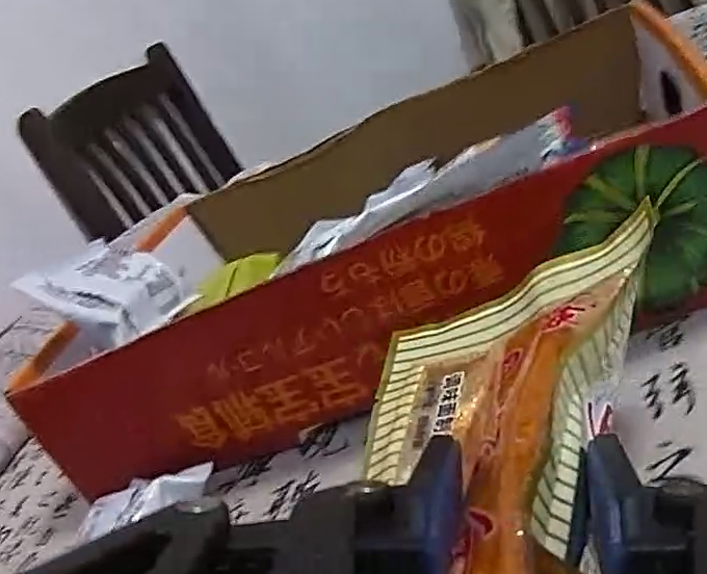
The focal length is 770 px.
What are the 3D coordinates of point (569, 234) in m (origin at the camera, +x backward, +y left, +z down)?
(-0.237, -0.068, -0.017)

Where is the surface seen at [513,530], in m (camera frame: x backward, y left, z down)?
(-0.116, -0.024, 0.039)

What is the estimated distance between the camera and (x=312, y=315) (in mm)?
270

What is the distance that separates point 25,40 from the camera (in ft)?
3.627

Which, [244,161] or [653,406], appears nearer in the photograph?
[653,406]

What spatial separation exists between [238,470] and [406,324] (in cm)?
10.6

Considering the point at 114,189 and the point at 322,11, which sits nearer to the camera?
the point at 114,189

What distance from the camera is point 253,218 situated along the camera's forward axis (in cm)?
51.6

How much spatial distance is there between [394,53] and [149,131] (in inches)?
33.71

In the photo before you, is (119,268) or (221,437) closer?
(221,437)

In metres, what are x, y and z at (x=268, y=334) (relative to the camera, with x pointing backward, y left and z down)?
(-0.278, 0.031, 0.017)

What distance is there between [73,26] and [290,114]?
62.9cm

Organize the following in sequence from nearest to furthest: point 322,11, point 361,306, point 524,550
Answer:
point 524,550, point 361,306, point 322,11

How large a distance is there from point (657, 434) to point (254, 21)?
1.668 meters

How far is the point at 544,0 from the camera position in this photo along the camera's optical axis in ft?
4.427

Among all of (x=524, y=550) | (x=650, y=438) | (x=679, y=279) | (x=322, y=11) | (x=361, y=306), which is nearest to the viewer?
(x=524, y=550)

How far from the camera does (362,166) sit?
48.1 cm

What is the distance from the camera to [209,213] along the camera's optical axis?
52.2 centimetres

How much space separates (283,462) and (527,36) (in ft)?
4.144

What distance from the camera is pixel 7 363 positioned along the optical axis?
25.61 inches

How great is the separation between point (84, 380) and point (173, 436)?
0.044 m

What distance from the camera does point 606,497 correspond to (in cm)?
9.9

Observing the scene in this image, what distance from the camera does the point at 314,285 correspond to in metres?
0.264
